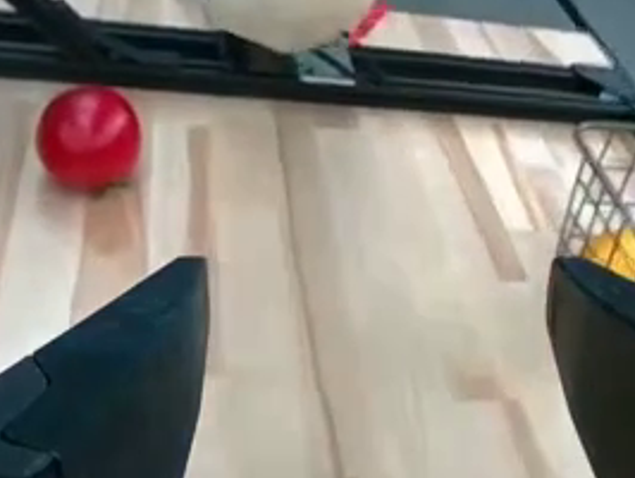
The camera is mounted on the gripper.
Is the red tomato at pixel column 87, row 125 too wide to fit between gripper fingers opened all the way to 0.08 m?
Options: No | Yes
No
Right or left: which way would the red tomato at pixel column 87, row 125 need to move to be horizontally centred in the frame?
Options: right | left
right
